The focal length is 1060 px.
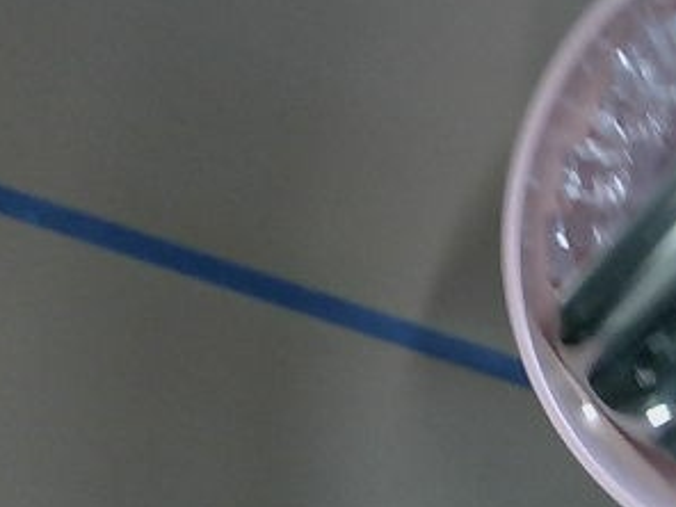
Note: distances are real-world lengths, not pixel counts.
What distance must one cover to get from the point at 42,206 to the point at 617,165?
0.201 metres

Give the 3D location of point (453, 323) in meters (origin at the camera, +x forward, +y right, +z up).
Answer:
(0.384, 0.042, -0.025)

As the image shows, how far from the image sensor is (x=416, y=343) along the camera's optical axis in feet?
1.265

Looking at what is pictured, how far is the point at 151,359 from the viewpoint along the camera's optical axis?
0.392 metres

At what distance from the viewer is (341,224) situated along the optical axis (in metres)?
0.384

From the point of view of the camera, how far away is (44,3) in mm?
385

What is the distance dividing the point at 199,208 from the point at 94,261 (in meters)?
0.041

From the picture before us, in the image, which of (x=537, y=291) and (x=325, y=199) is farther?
(x=325, y=199)

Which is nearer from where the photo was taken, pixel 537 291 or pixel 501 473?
pixel 537 291

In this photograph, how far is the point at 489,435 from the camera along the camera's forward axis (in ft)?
1.267

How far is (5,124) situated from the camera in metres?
0.389

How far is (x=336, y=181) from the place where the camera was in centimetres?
38.3

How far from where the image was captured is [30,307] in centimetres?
39.3

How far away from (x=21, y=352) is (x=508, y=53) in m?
0.202

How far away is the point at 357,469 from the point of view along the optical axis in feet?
1.280

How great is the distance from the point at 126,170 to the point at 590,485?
203mm

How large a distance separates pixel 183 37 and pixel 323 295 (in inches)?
4.09

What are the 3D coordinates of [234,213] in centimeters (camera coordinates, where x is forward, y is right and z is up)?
(38.6, -3.6, 1.4)

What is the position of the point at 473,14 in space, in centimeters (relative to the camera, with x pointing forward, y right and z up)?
(37.5, 4.9, 8.6)

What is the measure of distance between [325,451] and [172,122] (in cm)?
13.0

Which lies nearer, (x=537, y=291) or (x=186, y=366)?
(x=537, y=291)
